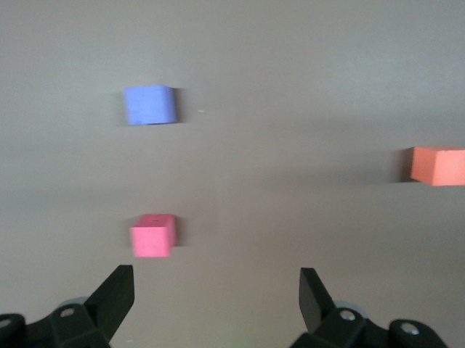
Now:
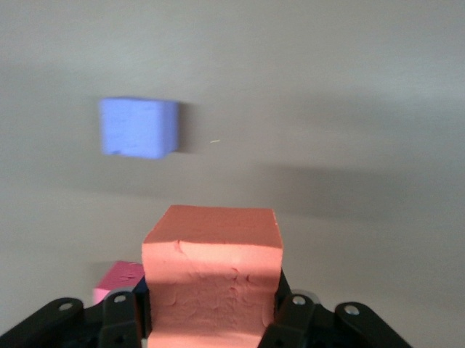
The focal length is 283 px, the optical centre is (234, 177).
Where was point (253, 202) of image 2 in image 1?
[234, 150]
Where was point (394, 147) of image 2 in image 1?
[318, 95]
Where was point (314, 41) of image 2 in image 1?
[254, 35]
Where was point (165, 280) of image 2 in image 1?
moved
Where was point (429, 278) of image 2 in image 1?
[364, 184]
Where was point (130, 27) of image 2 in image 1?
[134, 44]
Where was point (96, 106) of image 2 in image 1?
[116, 100]
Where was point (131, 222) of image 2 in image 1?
[150, 180]
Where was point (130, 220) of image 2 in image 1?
[149, 180]
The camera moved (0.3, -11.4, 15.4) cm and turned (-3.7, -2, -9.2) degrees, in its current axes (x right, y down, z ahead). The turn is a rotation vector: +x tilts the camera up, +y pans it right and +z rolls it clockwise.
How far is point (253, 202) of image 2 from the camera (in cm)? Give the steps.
Match in image 1: (234, 150)
Lens distortion: small
With the camera's turn undone = (234, 150) rotated by (3.7, 2, 9.2) degrees = (250, 133)
Disparity in y = 133 − 202 = -69 px
Pixels from centre = 133 − 177 = -44 px
Depth = (focal length × move down − pixels from centre × move ahead) / disparity = (283 × (-11.4) − (-44) × 15.4) / (-69) = (-3226.2 − (-677.6)) / (-69) = -2548.6 / (-69) = 36.9 cm
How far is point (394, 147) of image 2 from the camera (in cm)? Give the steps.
Match in image 1: (318, 95)
Lens distortion: small
With the camera's turn undone = (318, 95) rotated by (3.7, 2, 9.2) degrees = (345, 90)
Disparity in y = 90 − 147 = -57 px
Pixels from centre = 90 − 177 = -87 px
Depth = (focal length × move down − pixels from centre × move ahead) / disparity = (283 × (-11.4) − (-87) × 15.4) / (-57) = (-3226.2 − (-1339.8)) / (-57) = -1886.4 / (-57) = 33.1 cm
